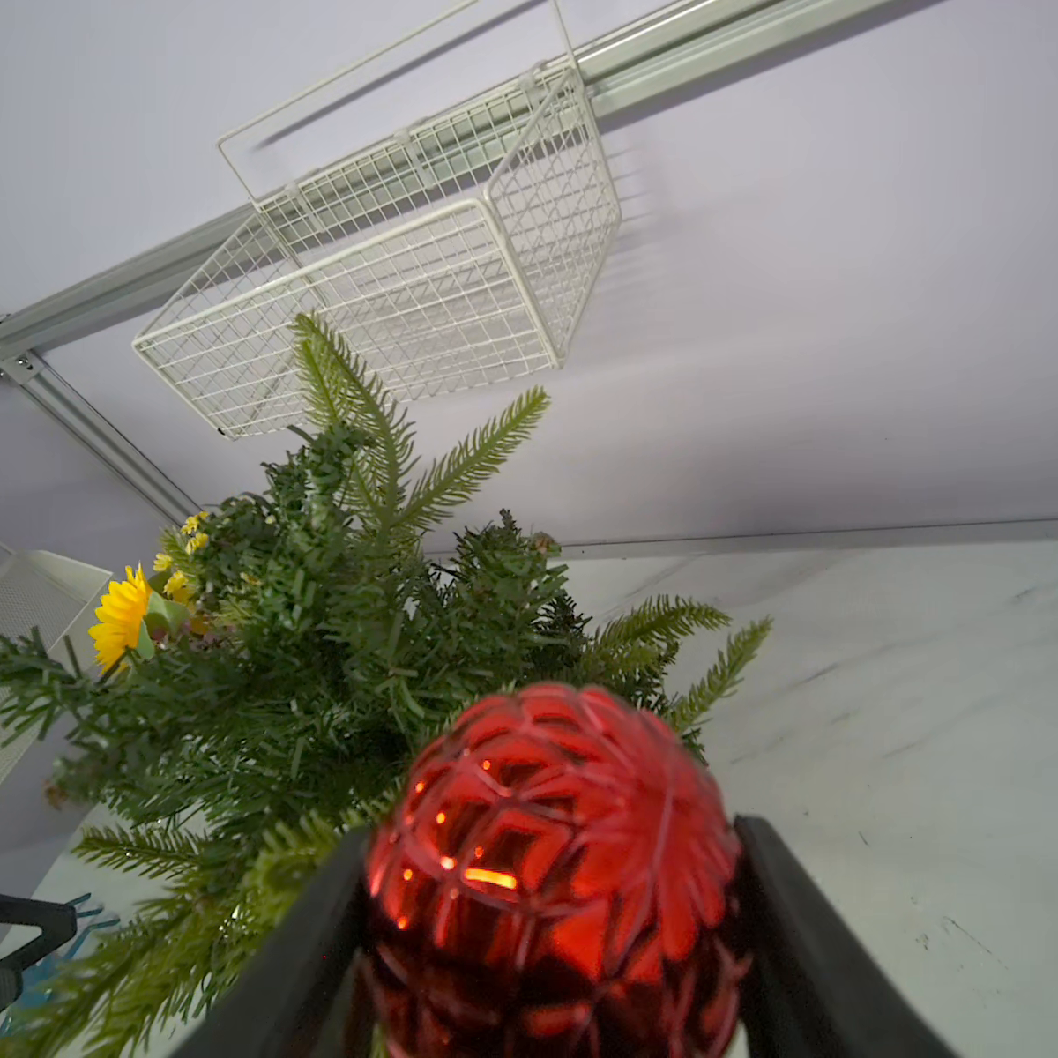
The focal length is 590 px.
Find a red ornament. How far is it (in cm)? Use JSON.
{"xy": [554, 857], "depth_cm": 6.8}
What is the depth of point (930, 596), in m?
0.47
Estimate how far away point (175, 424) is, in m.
0.73
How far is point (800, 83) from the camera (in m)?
0.32
